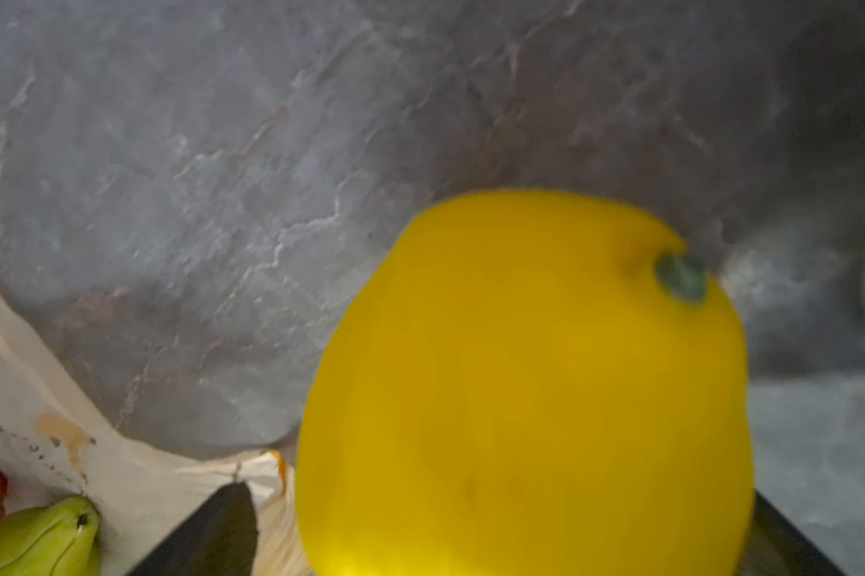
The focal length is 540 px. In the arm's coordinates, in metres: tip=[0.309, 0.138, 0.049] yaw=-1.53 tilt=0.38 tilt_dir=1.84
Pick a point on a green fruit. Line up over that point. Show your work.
Green fruit: pixel (26, 570)
Where the gripper would land: (475, 517)
Gap right in the image ≈ -0.257 m
Gap up in the image ≈ -0.209 m
Image right, in the arm's axes = (cos(yaw), sin(yaw)) = (cos(-1.53), sin(-1.53)) = (0.041, -0.999)
Image up, in the arm's axes = (-sin(yaw), cos(yaw)) = (0.999, 0.041)
Move = gap right × image right + gap up × image up = -0.257 × (0.041, -0.999) + (-0.209) × (0.999, 0.041) = (-0.219, 0.248) m
Goal = tip + move = (0.309, 0.138) + (-0.219, 0.248) = (0.090, 0.386) m
Distance to move = √((-0.219)² + 0.248²) = 0.331 m
Lined up to begin with (within 0.02 m)? 0.331 ≥ 0.02, so no
